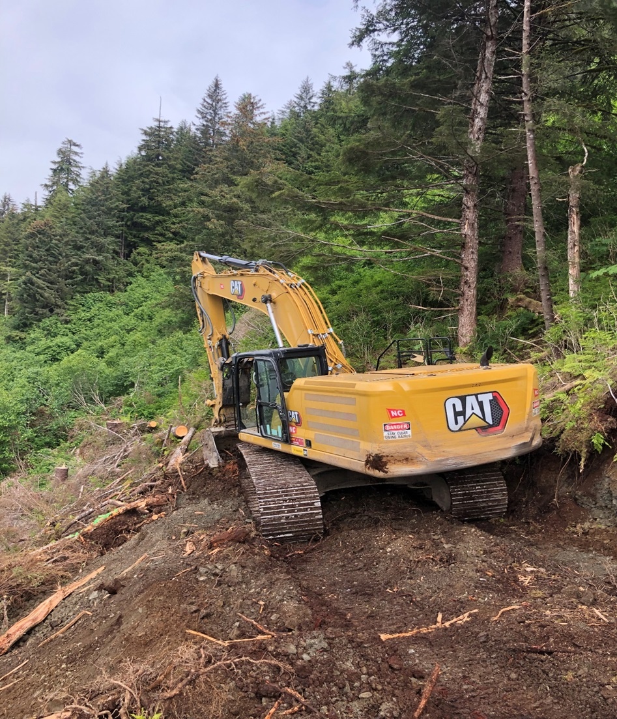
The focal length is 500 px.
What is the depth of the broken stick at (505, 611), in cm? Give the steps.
Edge pixels: (491, 620), (520, 605)
Physical size ≈ 21.9 cm
Apparent size = √((520 − 491)² + (620 − 605)²) = 33 px
Depth = focal length × physical size / apparent size = 500 × 21.9 / 33 = 331.8 cm
